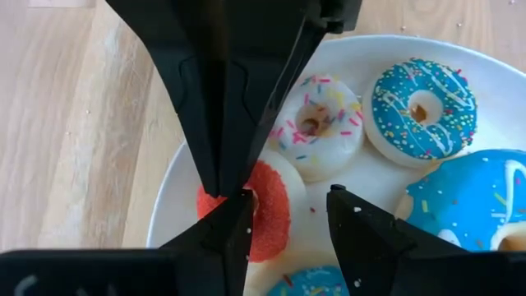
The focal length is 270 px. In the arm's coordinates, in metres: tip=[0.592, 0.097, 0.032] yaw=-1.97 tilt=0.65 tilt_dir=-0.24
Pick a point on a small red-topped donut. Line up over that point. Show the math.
Small red-topped donut: at (274, 182)
Spot straight below the gripper: (289, 195)
Offset right in the picture ≈ -0.006 m
Offset up in the picture ≈ 0.004 m
Picture right, in the arm's axes = (cos(yaw), sin(yaw)) = (cos(-1.97), sin(-1.97)) = (-0.389, -0.921)
Picture up, in the arm's axes = (-sin(yaw), cos(yaw)) = (0.921, -0.389)
Move = offset right × picture right + offset up × picture up = -0.006 × (-0.389, -0.921) + 0.004 × (0.921, -0.389) = (0.006, 0.004) m
Goal = tip + move = (0.592, 0.097) + (0.006, 0.004) = (0.598, 0.101) m
Distance to move = √(0.006² + 0.004²) = 0.007 m
Lined up already (within 0.02 m)? 0.007 < 0.02, so yes
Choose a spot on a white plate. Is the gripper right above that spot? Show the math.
White plate: at (355, 57)
Spot straight below the gripper: (289, 195)
Offset right in the picture ≈ 0.030 m
Offset up in the picture ≈ 0.060 m
Picture right, in the arm's axes = (cos(yaw), sin(yaw)) = (cos(-1.97), sin(-1.97)) = (-0.389, -0.921)
Picture up, in the arm's axes = (-sin(yaw), cos(yaw)) = (0.921, -0.389)
Move = offset right × picture right + offset up × picture up = 0.030 × (-0.389, -0.921) + 0.060 × (0.921, -0.389) = (0.044, -0.051) m
Goal = tip + move = (0.592, 0.097) + (0.044, -0.051) = (0.636, 0.046) m
Distance to move = √(0.044² + (-0.051)²) = 0.067 m
Lined up (within 0.02 m)? 0.067 ≥ 0.02, so no
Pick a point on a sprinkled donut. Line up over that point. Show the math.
Sprinkled donut: at (464, 202)
Spot straight below the gripper: (289, 195)
Offset right in the picture ≈ 0.058 m
Offset up in the picture ≈ -0.005 m
Picture right, in the arm's axes = (cos(yaw), sin(yaw)) = (cos(-1.97), sin(-1.97)) = (-0.389, -0.921)
Picture up, in the arm's axes = (-sin(yaw), cos(yaw)) = (0.921, -0.389)
Move = offset right × picture right + offset up × picture up = 0.058 × (-0.389, -0.921) + (-0.005) × (0.921, -0.389) = (-0.027, -0.051) m
Goal = tip + move = (0.592, 0.097) + (-0.027, -0.051) = (0.565, 0.046) m
Distance to move = √((-0.027)² + (-0.051)²) = 0.058 m
Lined up already (within 0.02 m)? 0.058 ≥ 0.02, so no
